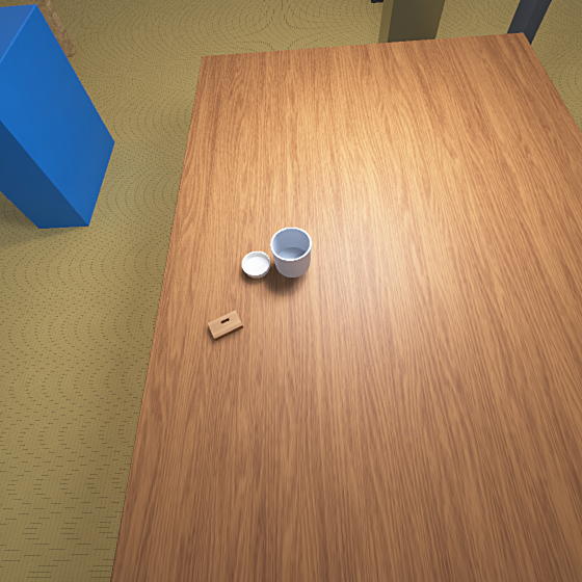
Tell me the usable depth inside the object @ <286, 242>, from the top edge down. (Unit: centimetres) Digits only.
7
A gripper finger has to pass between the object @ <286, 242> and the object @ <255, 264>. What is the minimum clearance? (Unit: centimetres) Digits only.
1
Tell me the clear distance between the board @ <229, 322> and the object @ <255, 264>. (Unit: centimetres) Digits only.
9
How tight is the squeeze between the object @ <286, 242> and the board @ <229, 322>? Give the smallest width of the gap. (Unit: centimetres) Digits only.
14
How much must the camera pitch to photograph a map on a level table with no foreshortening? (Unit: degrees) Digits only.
29
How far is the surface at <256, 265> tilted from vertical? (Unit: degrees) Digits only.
90
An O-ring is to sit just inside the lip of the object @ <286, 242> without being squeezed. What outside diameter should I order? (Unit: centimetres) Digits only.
9
